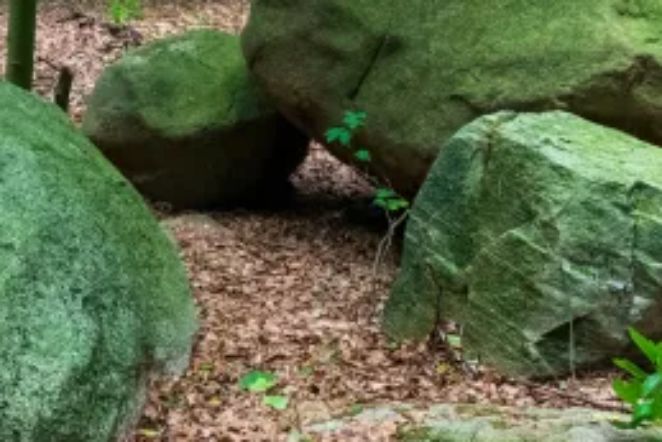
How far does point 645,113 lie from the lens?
605 cm

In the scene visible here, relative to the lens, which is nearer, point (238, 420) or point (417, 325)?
point (238, 420)

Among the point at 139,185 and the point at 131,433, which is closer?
the point at 131,433

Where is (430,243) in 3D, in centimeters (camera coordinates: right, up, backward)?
(49, -12, -542)

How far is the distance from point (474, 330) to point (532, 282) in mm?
408

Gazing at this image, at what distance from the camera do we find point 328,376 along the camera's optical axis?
506cm

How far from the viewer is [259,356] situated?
5.23 m

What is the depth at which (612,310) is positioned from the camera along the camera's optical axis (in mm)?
4854

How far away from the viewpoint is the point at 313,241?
7.40 meters

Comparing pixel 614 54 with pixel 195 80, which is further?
pixel 195 80

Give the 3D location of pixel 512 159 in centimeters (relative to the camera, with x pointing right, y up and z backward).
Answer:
(85, 29, -516)

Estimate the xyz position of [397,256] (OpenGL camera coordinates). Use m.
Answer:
(0.42, -0.24, -6.99)

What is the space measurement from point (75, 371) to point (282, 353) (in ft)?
4.57

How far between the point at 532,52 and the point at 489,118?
0.81 m

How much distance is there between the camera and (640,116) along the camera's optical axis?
605 cm

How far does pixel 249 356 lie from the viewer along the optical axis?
5223mm

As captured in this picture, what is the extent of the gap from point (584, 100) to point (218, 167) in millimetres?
2860

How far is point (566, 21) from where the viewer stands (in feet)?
20.0

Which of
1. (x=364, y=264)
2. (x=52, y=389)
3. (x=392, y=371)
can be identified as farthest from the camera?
(x=364, y=264)

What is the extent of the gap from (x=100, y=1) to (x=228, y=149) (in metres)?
5.69

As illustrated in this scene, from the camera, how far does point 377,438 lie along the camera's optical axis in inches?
165

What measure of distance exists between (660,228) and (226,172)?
373 centimetres

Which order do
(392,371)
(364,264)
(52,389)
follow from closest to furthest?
(52,389) < (392,371) < (364,264)
